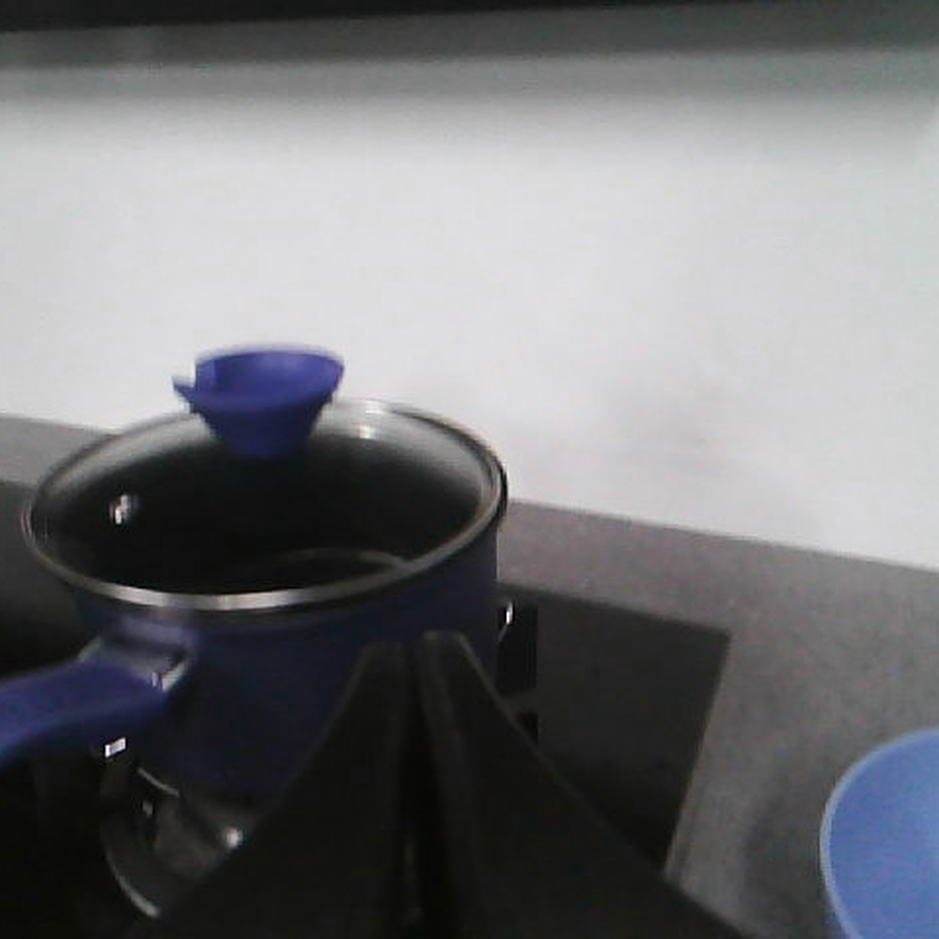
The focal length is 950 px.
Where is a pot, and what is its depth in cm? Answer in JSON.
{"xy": [237, 605], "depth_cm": 28.2}
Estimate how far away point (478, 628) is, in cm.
34.4
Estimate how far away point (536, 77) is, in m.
0.526
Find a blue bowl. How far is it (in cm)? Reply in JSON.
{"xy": [932, 820], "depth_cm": 32.2}
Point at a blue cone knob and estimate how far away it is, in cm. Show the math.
Location: (263, 400)
Edge pixels: (188, 402), (327, 402)
Apparent size = 327 - 188 = 139 px
Real size ≈ 4.6 cm
Depth = focal length · real size / apparent size = 950 · 4.6 / 139 = 31.4 cm
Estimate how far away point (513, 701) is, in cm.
45.9
